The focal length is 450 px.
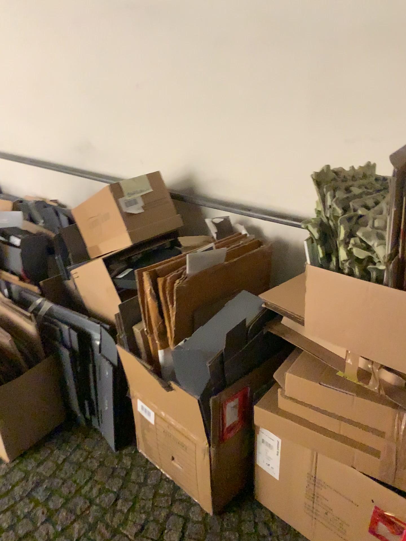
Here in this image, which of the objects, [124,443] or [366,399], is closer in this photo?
[366,399]

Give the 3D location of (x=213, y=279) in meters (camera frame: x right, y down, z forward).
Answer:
(0.04, 0.05, 1.45)

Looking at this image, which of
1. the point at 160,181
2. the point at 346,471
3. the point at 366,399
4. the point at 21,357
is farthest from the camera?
the point at 160,181

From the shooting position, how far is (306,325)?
1133mm

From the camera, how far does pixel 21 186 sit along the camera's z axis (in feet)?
9.66

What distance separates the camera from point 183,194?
199 centimetres

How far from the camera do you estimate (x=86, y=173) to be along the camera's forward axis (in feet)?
8.05

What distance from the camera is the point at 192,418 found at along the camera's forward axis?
1371 mm

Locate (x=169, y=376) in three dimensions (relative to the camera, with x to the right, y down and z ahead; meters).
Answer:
(-0.11, 0.37, 1.50)

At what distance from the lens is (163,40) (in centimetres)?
180

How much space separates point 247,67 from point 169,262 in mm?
749

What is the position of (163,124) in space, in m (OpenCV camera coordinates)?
(-0.17, -0.61, 1.95)

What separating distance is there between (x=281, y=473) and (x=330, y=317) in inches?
23.6

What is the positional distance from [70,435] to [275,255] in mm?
1111

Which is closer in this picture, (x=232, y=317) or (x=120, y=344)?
(x=232, y=317)

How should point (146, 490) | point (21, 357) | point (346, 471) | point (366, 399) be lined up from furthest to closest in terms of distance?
point (21, 357) > point (146, 490) > point (346, 471) > point (366, 399)

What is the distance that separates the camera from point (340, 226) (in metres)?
1.02

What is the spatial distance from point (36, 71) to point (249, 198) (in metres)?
1.53

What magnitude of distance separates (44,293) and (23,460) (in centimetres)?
70

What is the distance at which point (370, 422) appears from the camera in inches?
40.9

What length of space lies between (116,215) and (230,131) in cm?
55

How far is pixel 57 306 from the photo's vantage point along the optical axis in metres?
1.91
